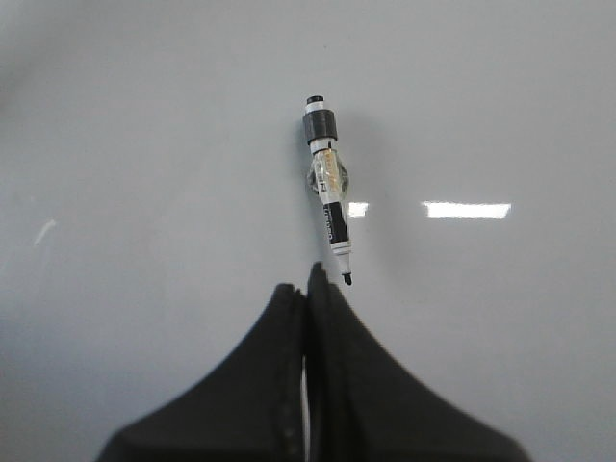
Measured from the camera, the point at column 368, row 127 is 366 mm away.
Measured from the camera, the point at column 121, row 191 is 361 mm away.
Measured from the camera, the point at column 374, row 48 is 373 mm away.
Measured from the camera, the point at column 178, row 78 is 372 mm away.
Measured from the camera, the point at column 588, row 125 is 363 mm away.
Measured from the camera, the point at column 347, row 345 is 89 mm away.
